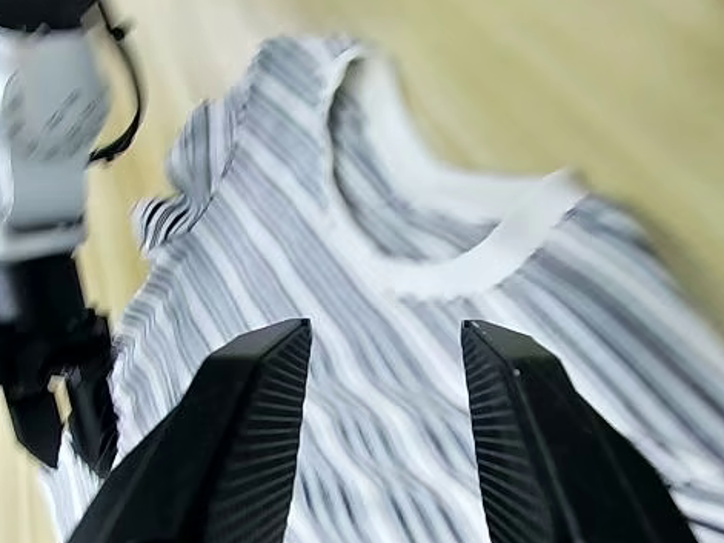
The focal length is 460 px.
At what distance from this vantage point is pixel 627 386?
0.14m

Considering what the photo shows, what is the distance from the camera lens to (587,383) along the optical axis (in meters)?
0.15

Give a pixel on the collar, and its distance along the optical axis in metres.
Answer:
[441,243], 0.208 metres

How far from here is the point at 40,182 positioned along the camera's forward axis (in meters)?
0.23

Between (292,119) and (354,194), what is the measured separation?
0.09 m

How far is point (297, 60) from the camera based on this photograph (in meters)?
0.32

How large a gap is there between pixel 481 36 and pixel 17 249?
24.0 centimetres

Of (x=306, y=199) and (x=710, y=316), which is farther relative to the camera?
(x=306, y=199)

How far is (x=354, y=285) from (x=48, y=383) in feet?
0.56

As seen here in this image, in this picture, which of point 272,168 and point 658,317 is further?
point 272,168

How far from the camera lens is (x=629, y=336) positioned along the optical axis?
5.79 inches

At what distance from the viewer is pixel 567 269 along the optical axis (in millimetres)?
166

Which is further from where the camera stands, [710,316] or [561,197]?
[561,197]

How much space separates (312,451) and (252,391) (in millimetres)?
176

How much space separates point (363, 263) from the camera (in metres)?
0.24

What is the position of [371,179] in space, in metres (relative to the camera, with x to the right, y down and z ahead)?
(0.005, -0.048, 0.249)

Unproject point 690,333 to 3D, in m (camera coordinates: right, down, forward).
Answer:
(0.102, 0.019, 0.136)

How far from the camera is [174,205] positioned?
38.1 centimetres
